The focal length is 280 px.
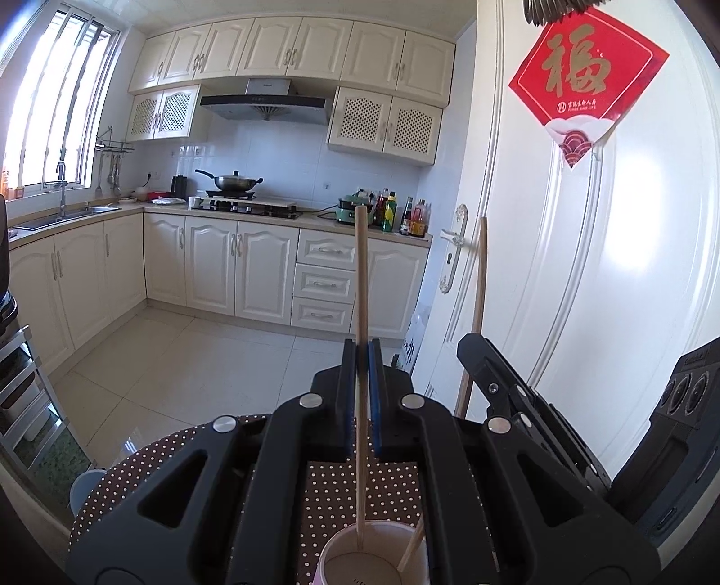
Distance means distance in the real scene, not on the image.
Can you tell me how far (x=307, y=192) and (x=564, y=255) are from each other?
6.430 ft

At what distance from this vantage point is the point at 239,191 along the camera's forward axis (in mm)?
1787

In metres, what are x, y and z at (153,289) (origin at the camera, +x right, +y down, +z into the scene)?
(-1.563, 0.077, 1.650)

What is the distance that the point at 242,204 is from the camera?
5.583ft

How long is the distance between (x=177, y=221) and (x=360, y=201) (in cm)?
124.5

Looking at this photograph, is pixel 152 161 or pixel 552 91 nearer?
pixel 552 91

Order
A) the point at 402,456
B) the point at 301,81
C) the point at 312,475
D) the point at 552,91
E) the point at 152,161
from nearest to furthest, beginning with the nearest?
the point at 402,456, the point at 312,475, the point at 552,91, the point at 301,81, the point at 152,161

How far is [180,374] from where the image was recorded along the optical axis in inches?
47.24

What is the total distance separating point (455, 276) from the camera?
0.72 m

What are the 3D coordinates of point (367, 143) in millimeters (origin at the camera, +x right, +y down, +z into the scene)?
(25, -917, 1745)

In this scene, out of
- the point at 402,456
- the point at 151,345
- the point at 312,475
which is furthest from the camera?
the point at 151,345

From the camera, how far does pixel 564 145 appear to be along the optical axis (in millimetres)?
363

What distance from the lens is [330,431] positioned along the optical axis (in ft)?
0.23

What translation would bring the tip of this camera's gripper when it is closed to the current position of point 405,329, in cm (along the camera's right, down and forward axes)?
(28.8, 30.9, 175.1)

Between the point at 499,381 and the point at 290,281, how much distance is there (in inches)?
66.75

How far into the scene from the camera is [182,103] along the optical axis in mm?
1480

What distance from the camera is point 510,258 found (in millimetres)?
530

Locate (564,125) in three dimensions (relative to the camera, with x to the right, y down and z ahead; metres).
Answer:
(0.368, -0.280, 0.352)

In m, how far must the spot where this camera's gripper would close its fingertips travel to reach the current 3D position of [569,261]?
0.42

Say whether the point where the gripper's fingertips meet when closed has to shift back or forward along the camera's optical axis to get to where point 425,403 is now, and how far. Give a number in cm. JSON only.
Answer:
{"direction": "back", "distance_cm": 5.6}

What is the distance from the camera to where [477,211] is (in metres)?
0.64

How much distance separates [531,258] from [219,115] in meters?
2.25

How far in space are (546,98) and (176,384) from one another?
177.6 cm

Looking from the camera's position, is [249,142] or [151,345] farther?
[249,142]

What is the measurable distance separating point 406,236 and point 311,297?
0.72 metres

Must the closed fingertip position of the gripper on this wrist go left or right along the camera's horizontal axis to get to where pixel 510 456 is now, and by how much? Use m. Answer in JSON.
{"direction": "right", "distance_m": 0.036}

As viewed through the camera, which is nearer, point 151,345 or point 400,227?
point 151,345
